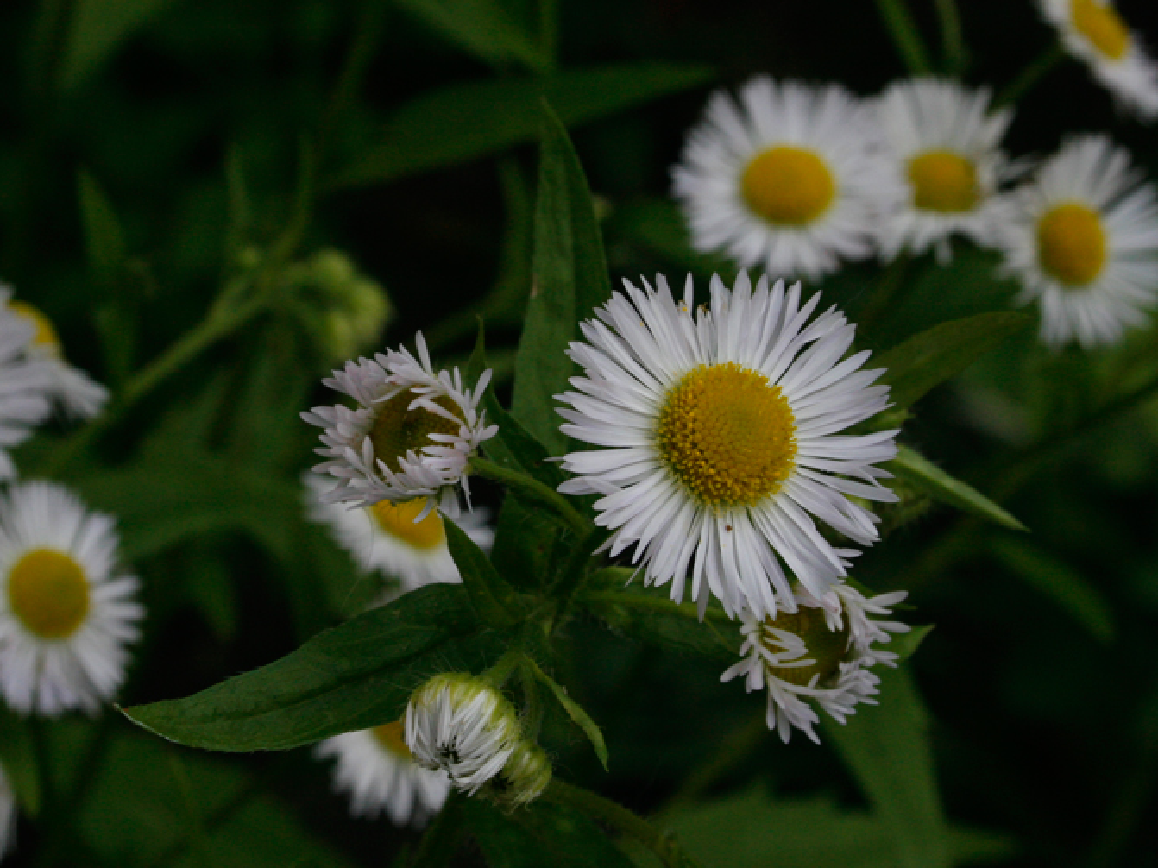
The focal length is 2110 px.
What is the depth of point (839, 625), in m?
0.108
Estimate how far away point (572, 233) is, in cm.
11.7
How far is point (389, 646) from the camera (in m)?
0.110
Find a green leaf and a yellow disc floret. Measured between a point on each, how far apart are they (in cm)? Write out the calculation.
Green leaf: at (332, 679), depth ≈ 10.8 cm
Yellow disc floret: at (727, 435), depth ≈ 11.2 cm
Difference across the image ≈ 2.4 cm
Depth difference = 11.2 - 10.8 = 0.4 cm
Distance = sqrt(difference across the image^2 + depth difference^2) = sqrt(2.4^2 + 0.4^2) = 2.4 cm
